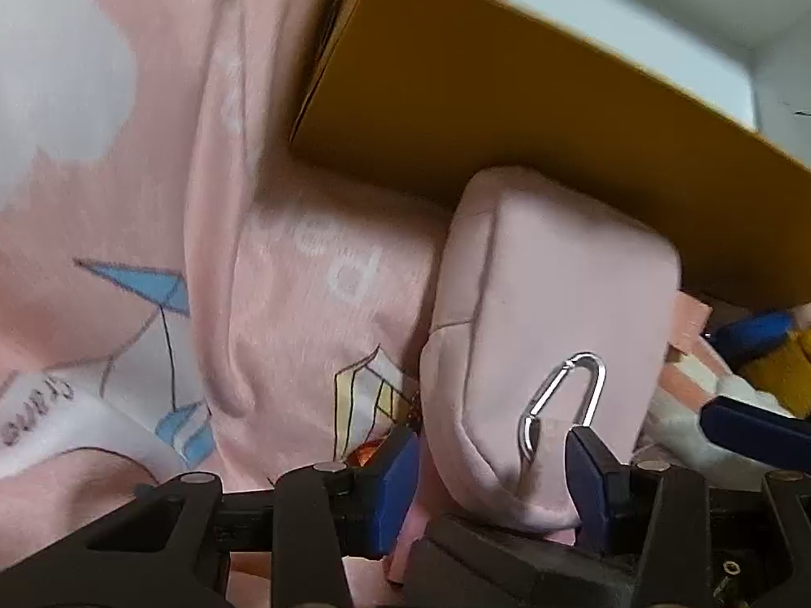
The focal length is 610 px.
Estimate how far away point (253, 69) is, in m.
0.180
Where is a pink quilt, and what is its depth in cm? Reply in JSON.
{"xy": [95, 288], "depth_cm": 11.0}
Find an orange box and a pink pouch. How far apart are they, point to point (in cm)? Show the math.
Orange box: pixel (646, 35), depth ~ 34.1 cm
Pink pouch: pixel (552, 288), depth ~ 19.2 cm
Offset across the image ~ 17.6 cm
Depth offset = 34.1 - 19.2 = 14.9 cm
Total distance = sqrt(offset across the image**2 + depth offset**2) = sqrt(17.6**2 + 14.9**2) = 23.1 cm
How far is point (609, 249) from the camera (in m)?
0.201
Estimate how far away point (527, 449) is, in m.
0.184
